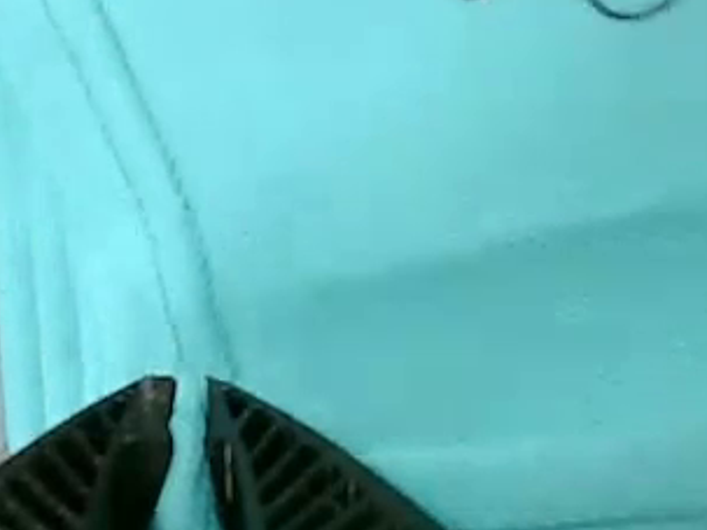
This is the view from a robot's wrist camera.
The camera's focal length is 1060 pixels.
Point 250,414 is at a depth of 122mm.
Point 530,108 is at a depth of 139mm.
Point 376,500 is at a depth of 107mm.
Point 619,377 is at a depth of 141mm.
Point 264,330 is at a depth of 141mm.
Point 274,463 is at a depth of 115mm.
